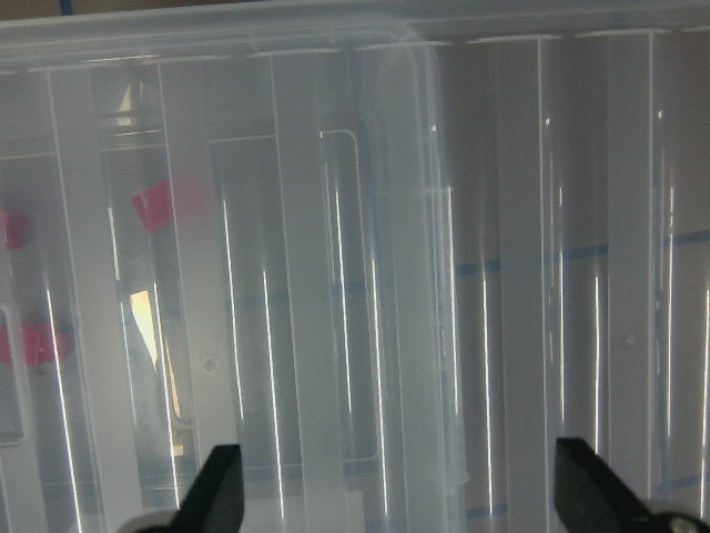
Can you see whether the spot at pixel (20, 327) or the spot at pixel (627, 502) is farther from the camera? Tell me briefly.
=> The spot at pixel (20, 327) is the more distant one.
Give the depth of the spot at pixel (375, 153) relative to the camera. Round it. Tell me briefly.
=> The camera is 32 cm from the spot at pixel (375, 153).
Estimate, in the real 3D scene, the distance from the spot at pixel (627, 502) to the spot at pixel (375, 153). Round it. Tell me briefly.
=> My estimate is 25 cm.
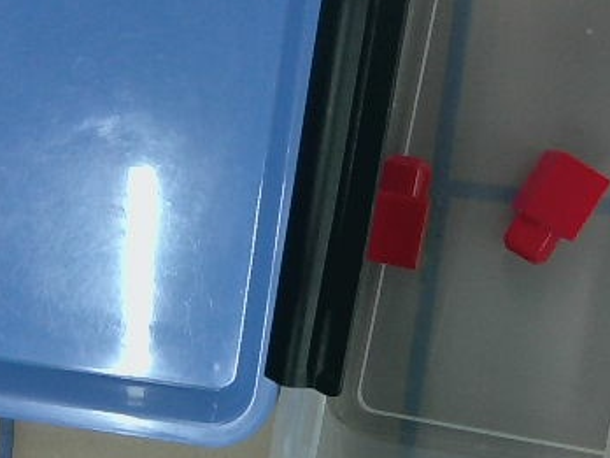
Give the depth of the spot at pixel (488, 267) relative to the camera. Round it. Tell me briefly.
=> The camera is 47 cm from the spot at pixel (488, 267).
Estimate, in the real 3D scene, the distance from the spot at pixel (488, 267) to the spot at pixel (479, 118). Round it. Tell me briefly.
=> My estimate is 8 cm.
